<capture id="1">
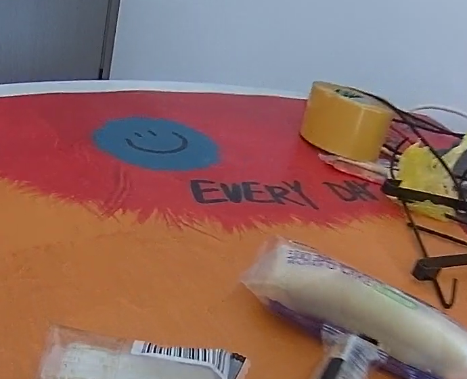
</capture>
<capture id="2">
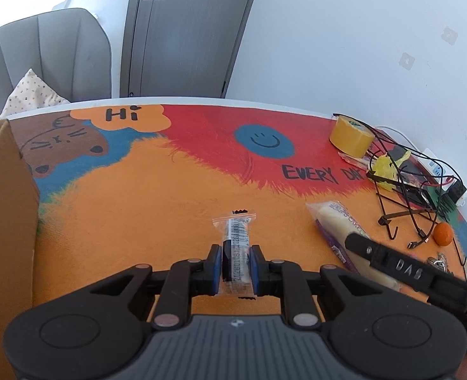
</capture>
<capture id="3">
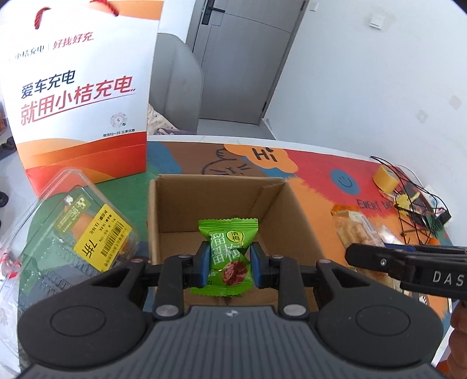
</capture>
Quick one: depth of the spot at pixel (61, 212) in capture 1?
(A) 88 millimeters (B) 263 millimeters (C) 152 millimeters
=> B
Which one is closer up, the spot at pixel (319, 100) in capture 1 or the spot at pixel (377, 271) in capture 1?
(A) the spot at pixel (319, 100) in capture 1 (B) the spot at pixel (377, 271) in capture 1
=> B
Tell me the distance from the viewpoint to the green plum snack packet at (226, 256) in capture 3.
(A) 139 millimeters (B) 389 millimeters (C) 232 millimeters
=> A
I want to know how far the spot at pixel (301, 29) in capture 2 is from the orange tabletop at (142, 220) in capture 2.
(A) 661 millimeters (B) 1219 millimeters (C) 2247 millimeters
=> B
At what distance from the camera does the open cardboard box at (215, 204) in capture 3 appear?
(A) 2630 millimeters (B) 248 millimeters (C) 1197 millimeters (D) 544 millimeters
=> B
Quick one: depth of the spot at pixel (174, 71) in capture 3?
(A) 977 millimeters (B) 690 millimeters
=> B
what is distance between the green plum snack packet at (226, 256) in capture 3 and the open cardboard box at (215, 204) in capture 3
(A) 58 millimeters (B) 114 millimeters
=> B
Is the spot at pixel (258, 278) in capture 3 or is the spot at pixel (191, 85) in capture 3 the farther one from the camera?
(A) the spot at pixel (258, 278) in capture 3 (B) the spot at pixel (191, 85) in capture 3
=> B
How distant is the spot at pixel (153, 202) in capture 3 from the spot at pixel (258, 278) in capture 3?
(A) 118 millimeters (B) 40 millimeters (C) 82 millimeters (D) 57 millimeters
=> A
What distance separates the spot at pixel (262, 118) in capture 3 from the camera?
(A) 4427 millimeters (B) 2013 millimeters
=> B
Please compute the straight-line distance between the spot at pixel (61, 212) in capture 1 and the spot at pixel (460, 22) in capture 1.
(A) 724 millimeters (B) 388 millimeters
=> A
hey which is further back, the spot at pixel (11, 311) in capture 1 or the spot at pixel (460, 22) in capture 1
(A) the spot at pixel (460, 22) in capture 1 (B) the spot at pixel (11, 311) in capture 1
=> A
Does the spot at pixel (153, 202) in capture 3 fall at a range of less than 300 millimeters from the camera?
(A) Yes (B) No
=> A
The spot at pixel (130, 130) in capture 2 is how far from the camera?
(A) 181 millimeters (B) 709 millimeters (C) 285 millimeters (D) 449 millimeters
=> C
